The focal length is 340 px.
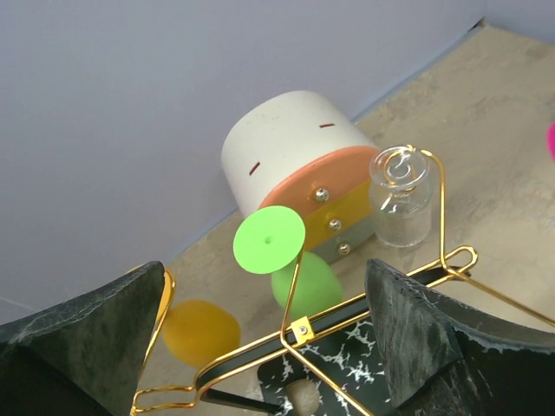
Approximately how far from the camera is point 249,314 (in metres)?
0.615

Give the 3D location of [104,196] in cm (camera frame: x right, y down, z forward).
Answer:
(-31.1, -2.5, 58.8)

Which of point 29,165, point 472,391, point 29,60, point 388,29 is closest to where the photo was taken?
point 472,391

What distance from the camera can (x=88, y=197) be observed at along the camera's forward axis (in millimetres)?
573

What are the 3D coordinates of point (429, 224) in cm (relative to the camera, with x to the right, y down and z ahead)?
(17.2, 1.6, 39.2)

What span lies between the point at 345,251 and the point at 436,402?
47.6 cm

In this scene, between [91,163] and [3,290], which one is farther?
[3,290]

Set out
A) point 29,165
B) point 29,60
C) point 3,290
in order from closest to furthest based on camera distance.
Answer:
point 29,60, point 29,165, point 3,290

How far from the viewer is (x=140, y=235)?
2.229 feet

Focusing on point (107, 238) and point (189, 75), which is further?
point (107, 238)

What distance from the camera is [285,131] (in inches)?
18.31

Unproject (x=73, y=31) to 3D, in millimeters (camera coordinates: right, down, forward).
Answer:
(-273, -234, 435)

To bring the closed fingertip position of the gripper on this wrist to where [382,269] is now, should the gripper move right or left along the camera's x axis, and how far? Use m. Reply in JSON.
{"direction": "right", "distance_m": 0.046}

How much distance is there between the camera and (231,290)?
65.3 centimetres

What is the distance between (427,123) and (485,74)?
0.176 metres

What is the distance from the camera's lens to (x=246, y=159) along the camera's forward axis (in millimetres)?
480

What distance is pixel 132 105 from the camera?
52.6 cm

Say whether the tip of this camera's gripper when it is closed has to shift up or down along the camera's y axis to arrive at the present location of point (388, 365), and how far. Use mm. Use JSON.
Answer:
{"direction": "down", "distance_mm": 30}

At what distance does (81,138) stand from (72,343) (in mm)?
523

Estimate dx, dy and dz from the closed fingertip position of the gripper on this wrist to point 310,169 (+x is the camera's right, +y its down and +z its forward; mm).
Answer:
(44, -75, 266)

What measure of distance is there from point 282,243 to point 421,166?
155 mm

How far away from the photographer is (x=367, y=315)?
0.912 ft

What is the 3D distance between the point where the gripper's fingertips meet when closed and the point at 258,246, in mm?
183

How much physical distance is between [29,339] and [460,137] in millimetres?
739

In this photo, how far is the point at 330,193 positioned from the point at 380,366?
260 mm

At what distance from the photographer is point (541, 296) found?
1.568ft

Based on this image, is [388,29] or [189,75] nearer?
[189,75]
